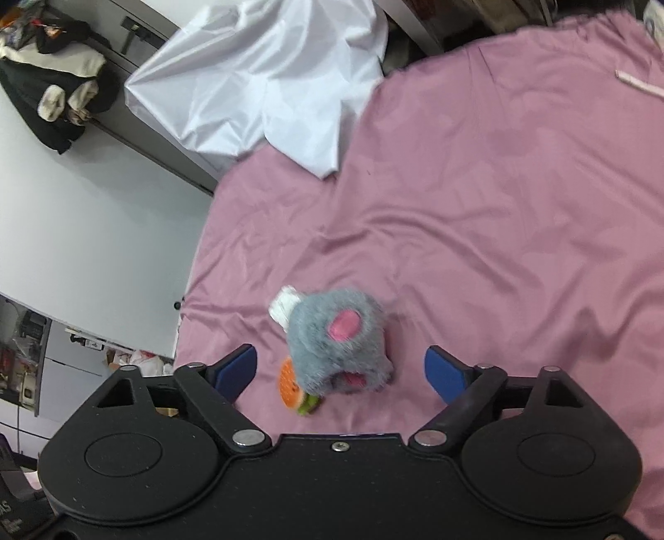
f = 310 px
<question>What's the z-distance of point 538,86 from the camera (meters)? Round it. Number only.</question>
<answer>0.24</answer>
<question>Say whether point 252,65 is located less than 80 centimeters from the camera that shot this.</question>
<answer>Yes</answer>
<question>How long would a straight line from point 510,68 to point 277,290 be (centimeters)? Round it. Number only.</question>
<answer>39</answer>
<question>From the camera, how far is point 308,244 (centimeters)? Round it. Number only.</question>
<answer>37</answer>
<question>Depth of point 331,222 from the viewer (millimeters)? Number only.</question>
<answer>343</answer>
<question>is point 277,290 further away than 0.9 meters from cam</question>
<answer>No</answer>
